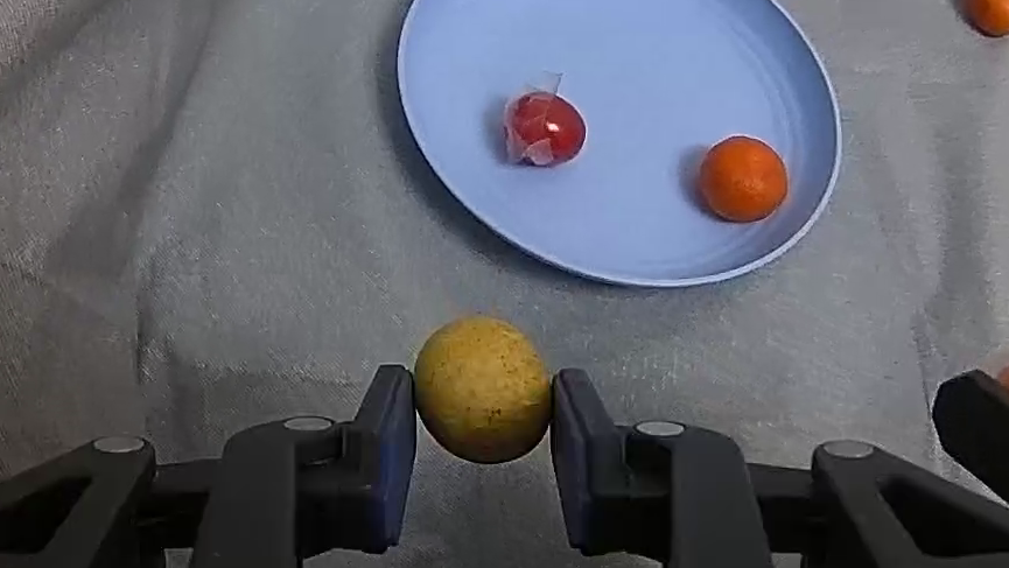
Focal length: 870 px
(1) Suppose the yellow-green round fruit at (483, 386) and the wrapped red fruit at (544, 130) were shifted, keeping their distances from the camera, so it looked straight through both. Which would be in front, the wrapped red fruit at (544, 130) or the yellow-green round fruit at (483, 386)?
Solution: the yellow-green round fruit
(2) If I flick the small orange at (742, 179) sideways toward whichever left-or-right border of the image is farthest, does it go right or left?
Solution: left
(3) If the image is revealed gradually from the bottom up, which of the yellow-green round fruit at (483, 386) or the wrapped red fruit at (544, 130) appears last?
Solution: the wrapped red fruit
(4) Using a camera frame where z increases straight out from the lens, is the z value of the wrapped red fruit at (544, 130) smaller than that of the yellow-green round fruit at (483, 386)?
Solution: no
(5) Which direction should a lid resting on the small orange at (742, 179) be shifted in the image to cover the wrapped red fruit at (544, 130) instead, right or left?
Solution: left
